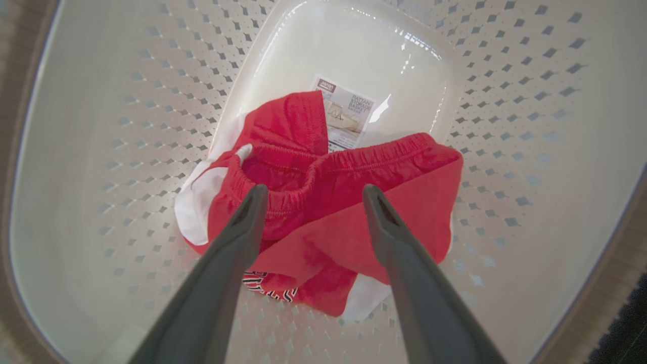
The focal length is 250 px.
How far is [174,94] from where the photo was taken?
6.41 inches

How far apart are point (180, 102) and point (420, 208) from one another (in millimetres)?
177

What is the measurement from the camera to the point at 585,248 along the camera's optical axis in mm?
95

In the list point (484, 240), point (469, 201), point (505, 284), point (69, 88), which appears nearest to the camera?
point (69, 88)

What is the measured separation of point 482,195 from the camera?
16.2 cm

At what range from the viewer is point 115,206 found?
14.5 centimetres

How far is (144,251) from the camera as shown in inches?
6.19

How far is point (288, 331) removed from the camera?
17.2 centimetres

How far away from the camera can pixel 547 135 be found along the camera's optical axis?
5.04 inches

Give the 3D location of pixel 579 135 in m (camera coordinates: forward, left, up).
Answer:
(0.112, -0.121, 0.018)

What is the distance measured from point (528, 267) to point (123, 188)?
22.7 cm

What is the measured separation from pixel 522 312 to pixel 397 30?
0.22 meters

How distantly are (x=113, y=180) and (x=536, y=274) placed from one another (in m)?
0.23

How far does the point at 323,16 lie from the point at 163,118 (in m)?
0.16

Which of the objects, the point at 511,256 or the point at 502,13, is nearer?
the point at 511,256

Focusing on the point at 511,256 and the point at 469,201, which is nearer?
the point at 511,256

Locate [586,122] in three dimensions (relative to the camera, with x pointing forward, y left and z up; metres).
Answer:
(0.111, -0.124, 0.025)

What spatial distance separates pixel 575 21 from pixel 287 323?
9.86 inches

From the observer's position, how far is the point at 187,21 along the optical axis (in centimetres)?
14.5

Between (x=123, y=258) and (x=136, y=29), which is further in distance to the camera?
(x=123, y=258)

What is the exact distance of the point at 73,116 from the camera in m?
0.11

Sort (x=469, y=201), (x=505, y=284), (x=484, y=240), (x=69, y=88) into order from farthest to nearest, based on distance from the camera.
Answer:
(x=469, y=201) → (x=484, y=240) → (x=505, y=284) → (x=69, y=88)

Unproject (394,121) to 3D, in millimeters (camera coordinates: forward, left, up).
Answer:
(235, -68, 51)
